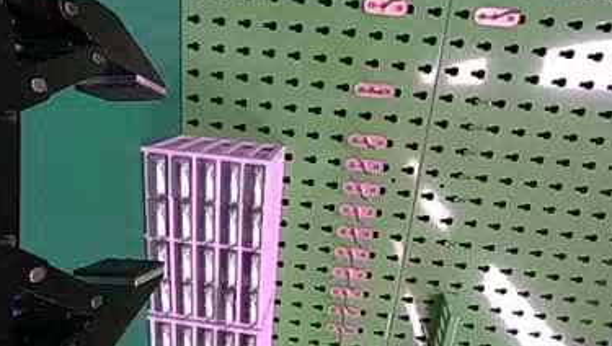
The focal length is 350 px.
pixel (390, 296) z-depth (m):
0.798
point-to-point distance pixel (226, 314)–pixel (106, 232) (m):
0.258
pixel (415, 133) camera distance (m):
0.692
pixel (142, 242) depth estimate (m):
0.635
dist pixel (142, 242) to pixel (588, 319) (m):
0.947
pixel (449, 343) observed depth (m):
0.711
